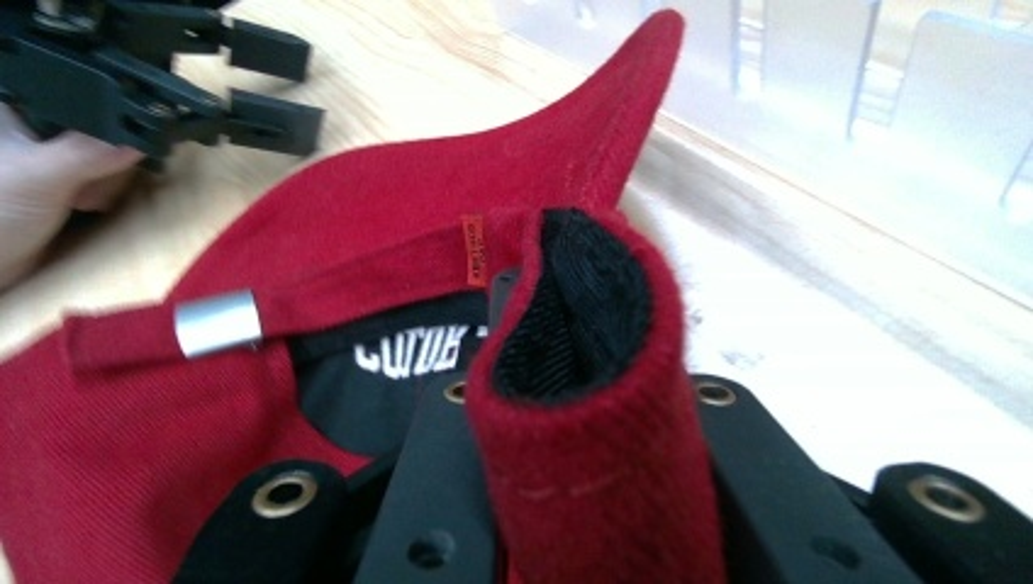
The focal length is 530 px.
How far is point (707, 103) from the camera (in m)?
0.185
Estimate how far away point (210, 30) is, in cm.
26.4
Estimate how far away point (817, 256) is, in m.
0.163
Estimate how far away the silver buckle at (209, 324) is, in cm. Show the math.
Real span ~ 2.5 cm
Opposite edges: (177, 332), (256, 315)
Apparent span = sqrt((256 - 177)**2 + (332 - 315)**2) = 81 px
Depth = focal length * real span / apparent span = 530 * 2.5 / 81 = 16.4 cm
